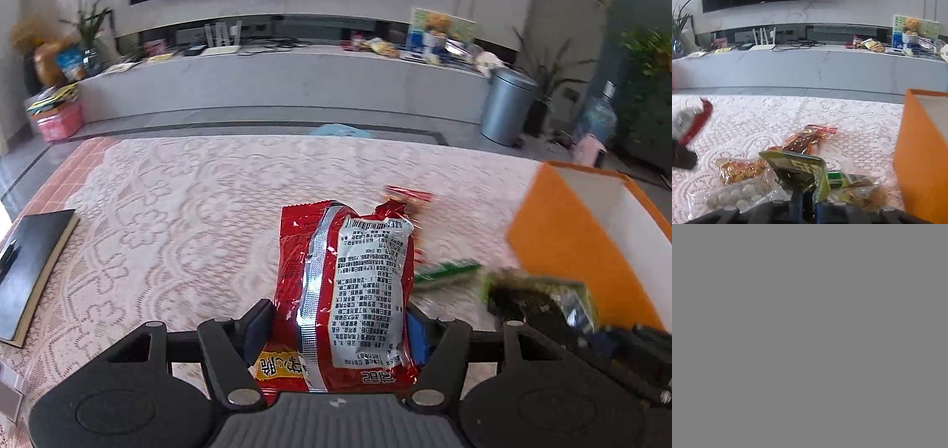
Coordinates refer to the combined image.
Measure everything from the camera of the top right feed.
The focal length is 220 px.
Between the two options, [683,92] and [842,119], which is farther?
[683,92]

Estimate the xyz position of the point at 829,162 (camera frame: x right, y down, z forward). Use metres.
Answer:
(0.029, 0.074, 0.327)

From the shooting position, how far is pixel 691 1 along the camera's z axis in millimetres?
1813

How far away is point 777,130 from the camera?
41.3 centimetres

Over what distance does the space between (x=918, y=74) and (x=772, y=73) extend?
1.132 meters

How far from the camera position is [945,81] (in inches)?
59.24

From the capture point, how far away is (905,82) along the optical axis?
5.240 feet

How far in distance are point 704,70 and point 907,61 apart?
5.505 feet

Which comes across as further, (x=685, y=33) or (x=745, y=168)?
(x=685, y=33)

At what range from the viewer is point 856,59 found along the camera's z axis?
63.19 inches

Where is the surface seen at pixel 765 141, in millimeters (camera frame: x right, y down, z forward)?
(-77, 50, 383)

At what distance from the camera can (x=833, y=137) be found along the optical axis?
1.270 ft

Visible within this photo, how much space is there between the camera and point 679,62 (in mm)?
1849

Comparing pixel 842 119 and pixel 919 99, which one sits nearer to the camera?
pixel 919 99

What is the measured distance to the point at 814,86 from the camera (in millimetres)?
1758

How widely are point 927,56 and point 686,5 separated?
2228 mm

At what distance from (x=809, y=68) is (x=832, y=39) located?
0.377 m

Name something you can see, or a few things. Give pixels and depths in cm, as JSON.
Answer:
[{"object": "green stick packet", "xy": [838, 177], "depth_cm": 27.1}, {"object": "orange box", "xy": [930, 173], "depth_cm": 18.2}, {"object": "orange packet", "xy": [740, 169], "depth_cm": 27.8}, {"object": "brown-red packet", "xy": [809, 139], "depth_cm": 36.0}, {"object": "TV bench", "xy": [813, 65], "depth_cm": 168.6}]
